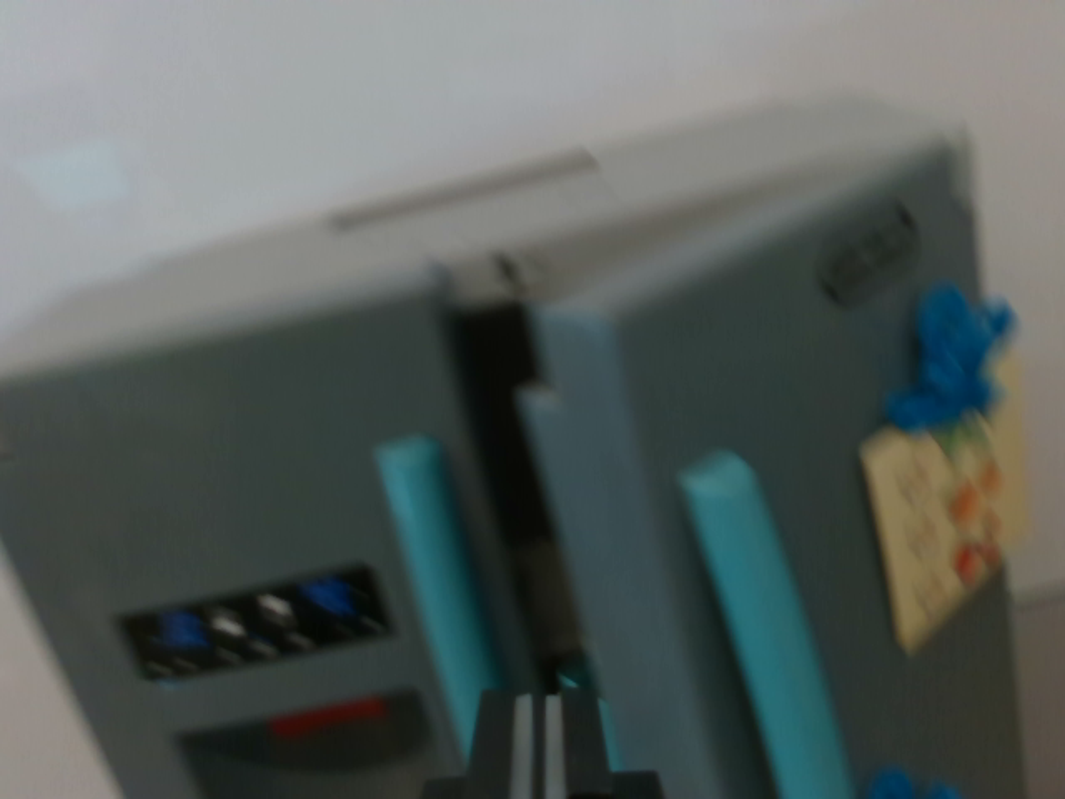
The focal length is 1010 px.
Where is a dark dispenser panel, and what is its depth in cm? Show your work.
Pixel: (258, 625)
Edge pixels: (132, 653), (381, 599)
Size in the image = √((381 - 132)² + (653 - 599)²) = 255 px
True size ≈ 7.9 cm
Distance = focal length × true size / size in the image = 1010 × 7.9 / 255 = 31.3 cm
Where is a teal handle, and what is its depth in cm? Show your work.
Pixel: (428, 575)
Edge pixels: (416, 604), (480, 586)
Size in the image = √((480 - 416)² + (604 - 586)²) = 66 px
True size ≈ 2.0 cm
Distance = focal length × true size / size in the image = 1010 × 2.0 / 66 = 30.6 cm
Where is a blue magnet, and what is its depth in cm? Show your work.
Pixel: (949, 358)
Edge pixels: (932, 428), (971, 306)
Size in the image = √((971 - 932)² + (428 - 306)²) = 128 px
True size ≈ 3.8 cm
Distance = focal length × true size / size in the image = 1010 × 3.8 / 128 = 30.0 cm
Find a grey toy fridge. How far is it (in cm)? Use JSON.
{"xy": [250, 466], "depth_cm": 30.0}
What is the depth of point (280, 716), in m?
0.330
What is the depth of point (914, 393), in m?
0.301
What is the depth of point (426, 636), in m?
0.321
